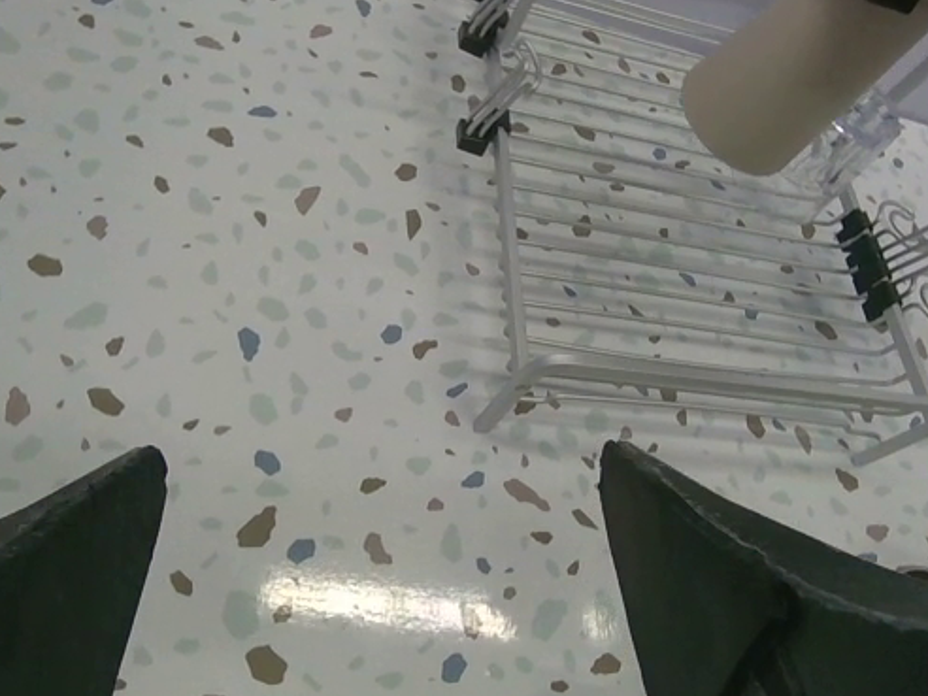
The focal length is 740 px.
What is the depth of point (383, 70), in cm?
57.5
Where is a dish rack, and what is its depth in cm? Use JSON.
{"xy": [666, 281], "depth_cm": 55.8}
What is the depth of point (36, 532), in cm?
9.7
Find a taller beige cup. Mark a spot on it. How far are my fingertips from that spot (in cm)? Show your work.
Where the fingertips would meet: pixel (384, 456), depth ≈ 14.8 cm
Taller beige cup: pixel (796, 68), depth ≈ 39.3 cm
Ahead = object depth - fingertip depth = 39.3 - 14.8 = 24.5 cm
Right of the fingertips ≈ 20.9 cm
Down from the fingertips ≈ -16.8 cm
Straight-line distance = √(ahead² + right² + down²) = √(24.5² + 20.9² + (-16.8)²) = 36.3 cm
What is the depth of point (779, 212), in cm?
63.7
